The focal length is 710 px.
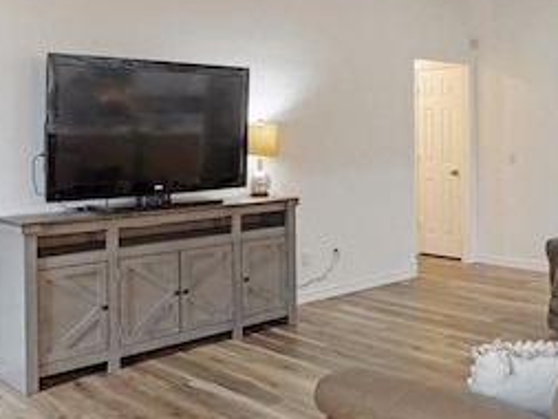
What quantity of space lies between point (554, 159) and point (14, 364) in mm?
4666

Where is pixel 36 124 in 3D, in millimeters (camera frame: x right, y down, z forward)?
(-1366, -514, 4597)

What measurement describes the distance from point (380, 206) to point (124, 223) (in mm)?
2630

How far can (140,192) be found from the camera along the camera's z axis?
4665 mm

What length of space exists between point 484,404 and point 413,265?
16.9 ft

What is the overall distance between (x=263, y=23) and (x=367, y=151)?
58.0 inches

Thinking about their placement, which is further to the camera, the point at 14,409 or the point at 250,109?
the point at 250,109

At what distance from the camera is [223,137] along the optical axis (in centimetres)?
503

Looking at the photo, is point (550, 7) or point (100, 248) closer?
point (100, 248)

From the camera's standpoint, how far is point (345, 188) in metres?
6.11

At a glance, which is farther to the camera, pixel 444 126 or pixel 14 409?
pixel 444 126

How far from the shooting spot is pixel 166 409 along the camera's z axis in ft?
12.6

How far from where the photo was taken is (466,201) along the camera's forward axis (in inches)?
283

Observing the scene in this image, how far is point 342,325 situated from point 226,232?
1.06m

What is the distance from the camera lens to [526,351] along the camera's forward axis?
1713mm

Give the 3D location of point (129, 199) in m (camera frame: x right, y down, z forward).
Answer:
(-0.92, -0.08, 4.98)

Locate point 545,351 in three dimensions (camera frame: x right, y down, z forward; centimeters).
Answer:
(66, 36, 171)

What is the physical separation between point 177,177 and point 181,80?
0.62 meters

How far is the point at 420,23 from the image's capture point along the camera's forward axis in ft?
21.5

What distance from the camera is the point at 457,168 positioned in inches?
289

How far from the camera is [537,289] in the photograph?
581 centimetres

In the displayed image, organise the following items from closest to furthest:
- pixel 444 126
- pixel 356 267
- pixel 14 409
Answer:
1. pixel 14 409
2. pixel 356 267
3. pixel 444 126

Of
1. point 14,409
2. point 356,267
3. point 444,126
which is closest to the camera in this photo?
point 14,409
